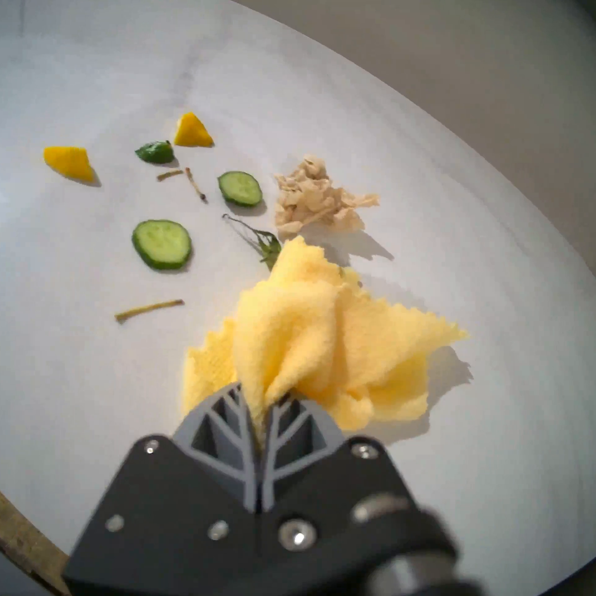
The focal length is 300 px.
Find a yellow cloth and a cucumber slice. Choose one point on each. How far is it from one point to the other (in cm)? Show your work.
Yellow cloth: pixel (307, 333), depth: about 10.0 cm
Cucumber slice: pixel (161, 241), depth: about 14.5 cm
Offset across the image: about 7.6 cm
Depth offset = 14.5 - 10.0 = 4.5 cm
Straight-line distance = sqrt(offset across the image^2 + depth offset^2) = sqrt(7.6^2 + 4.5^2) = 8.8 cm
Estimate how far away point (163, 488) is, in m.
0.060
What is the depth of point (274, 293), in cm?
10.7
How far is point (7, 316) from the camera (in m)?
0.103
